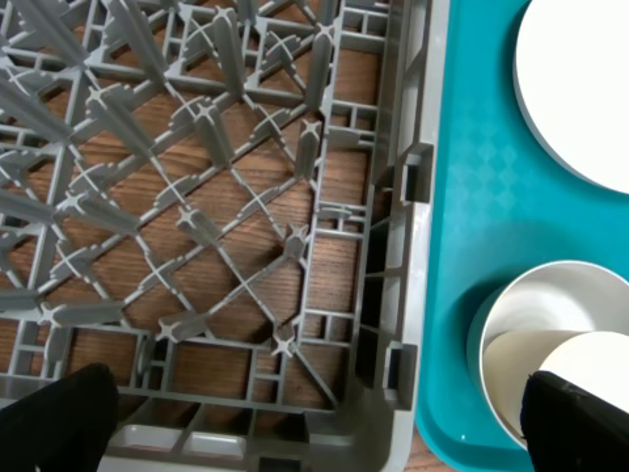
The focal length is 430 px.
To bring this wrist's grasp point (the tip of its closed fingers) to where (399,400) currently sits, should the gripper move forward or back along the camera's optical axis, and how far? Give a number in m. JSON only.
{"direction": "forward", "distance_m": 0.101}

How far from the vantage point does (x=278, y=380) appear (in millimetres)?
266

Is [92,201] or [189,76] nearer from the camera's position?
[92,201]

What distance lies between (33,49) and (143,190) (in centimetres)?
11.8

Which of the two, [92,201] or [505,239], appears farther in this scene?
[505,239]

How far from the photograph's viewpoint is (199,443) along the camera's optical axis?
0.205 m

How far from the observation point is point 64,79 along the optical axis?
0.917 ft

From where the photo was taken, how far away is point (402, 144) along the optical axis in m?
0.232

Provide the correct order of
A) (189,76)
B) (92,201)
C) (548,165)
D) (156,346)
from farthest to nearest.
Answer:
(548,165) > (189,76) > (156,346) > (92,201)

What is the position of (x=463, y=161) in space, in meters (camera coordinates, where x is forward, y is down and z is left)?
(0.309, -0.054, -0.109)

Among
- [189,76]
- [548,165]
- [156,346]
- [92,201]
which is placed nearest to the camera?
[92,201]

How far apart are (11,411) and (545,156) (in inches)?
13.52

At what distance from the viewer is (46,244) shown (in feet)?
0.878

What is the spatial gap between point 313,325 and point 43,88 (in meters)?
0.236

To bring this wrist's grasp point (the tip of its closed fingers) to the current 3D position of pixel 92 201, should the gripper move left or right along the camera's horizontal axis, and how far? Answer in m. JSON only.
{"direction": "left", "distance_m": 0.106}

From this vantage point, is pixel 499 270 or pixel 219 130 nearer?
pixel 219 130

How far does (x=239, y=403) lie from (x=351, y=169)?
17.0 cm

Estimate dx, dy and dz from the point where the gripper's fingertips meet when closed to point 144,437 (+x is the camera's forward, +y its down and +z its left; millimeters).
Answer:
(109, 63, 82)

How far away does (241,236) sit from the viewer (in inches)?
11.36

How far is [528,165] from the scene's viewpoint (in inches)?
12.33

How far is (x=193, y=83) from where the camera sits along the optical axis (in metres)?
0.289

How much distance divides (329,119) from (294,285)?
0.114 meters

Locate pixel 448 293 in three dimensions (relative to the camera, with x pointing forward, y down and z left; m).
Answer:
(0.296, 0.040, -0.094)

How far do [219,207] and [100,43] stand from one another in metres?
0.136

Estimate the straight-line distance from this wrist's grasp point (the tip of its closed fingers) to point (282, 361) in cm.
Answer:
18.1

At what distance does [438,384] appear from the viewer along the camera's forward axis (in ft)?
0.941

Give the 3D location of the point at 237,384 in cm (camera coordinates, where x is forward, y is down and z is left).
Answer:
(27.1, 9.4, 4.9)
